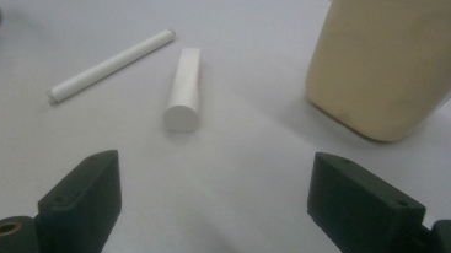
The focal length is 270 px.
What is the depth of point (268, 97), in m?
0.23
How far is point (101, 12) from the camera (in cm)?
34.9
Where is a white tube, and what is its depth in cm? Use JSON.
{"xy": [102, 70], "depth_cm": 25.5}
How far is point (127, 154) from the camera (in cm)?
19.7
